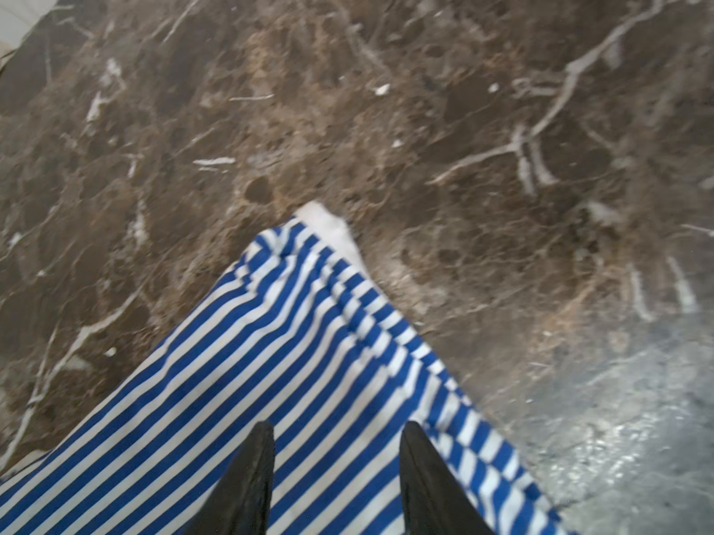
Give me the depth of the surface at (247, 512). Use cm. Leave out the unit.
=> 6.8
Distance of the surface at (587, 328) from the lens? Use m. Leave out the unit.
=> 0.139
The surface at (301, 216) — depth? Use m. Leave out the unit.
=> 0.159
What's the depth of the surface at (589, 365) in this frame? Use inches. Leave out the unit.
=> 5.4
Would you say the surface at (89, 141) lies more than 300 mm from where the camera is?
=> no
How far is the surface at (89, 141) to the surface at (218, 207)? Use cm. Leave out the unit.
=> 10.8
